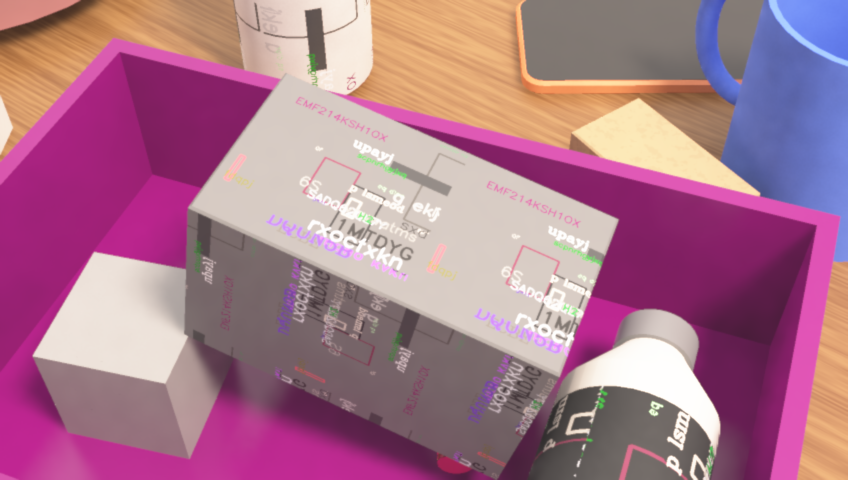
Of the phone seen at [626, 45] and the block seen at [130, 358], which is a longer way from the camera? I'd go with the phone.
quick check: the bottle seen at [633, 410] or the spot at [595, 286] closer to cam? I'd say the bottle seen at [633, 410].
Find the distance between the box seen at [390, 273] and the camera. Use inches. It's about 12.7 inches away.
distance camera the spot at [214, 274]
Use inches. That's 13.6 inches.
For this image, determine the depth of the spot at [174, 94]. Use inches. I'd estimate 18.2 inches.
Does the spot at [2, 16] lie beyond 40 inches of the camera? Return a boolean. false
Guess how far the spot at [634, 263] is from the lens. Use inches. The depth is 17.1 inches.
